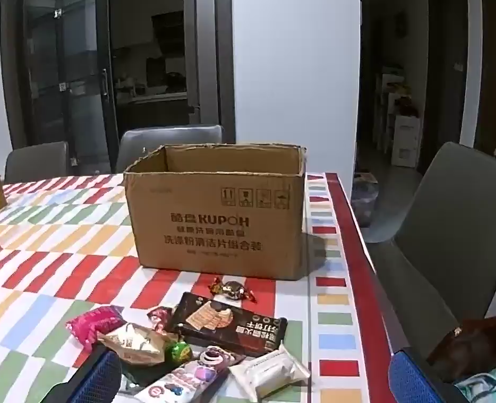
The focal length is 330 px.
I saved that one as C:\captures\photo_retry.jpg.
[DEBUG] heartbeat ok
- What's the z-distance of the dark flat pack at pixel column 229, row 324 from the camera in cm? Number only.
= 32.7
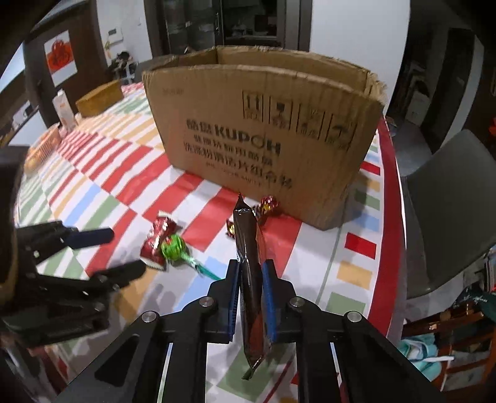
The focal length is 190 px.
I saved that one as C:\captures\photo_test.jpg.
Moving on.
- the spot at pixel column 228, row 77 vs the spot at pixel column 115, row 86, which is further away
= spot at pixel column 115, row 86
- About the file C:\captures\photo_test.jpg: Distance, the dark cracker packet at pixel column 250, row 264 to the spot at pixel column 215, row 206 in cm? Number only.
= 12.1
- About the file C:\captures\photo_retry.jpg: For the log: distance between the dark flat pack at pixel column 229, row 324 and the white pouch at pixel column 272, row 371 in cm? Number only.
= 8.0
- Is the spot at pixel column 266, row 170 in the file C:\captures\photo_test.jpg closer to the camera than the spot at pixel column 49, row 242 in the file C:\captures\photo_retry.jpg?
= yes
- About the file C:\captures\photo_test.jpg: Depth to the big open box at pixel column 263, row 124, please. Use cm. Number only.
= 13.1
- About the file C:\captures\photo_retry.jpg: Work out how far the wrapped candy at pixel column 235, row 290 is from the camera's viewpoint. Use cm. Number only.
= 39.5
